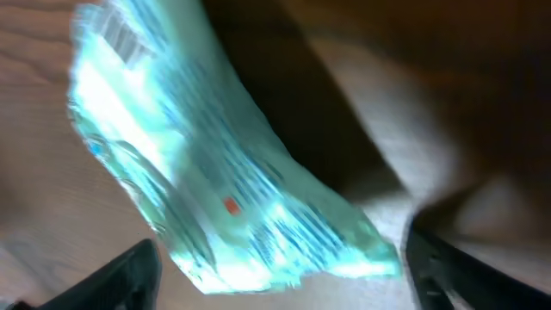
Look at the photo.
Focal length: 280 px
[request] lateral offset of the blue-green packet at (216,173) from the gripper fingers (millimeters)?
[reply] left by 16
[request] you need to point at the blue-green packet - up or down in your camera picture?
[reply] up
